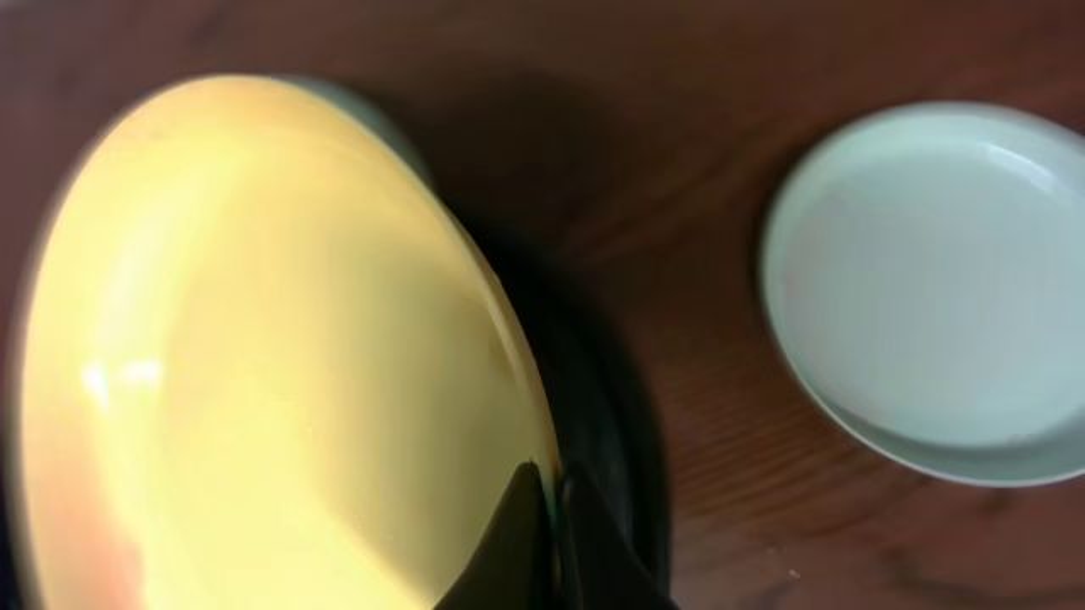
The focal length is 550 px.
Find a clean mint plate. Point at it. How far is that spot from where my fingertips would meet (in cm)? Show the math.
Where the fingertips would meet: at (536, 504), depth: about 9.5 cm
Clean mint plate: at (933, 290), depth: about 28.0 cm
Ahead = object depth - fingertip depth = 28.0 - 9.5 = 18.5 cm
Right of the fingertips: about 20.4 cm
Down from the fingertips: about -4.1 cm
Distance = sqrt(ahead^2 + right^2 + down^2) = sqrt(18.5^2 + 20.4^2 + (-4.1)^2) = 27.8 cm
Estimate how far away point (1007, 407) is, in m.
0.263
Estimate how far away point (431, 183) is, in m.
0.329
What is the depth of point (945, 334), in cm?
27.4
